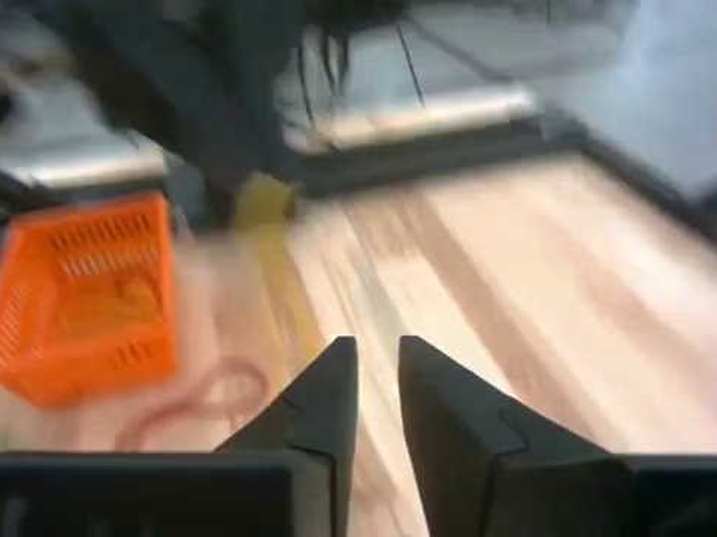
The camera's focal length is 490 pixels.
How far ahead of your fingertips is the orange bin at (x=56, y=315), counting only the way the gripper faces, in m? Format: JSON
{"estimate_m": 0.231}
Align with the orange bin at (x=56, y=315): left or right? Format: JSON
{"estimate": "left"}
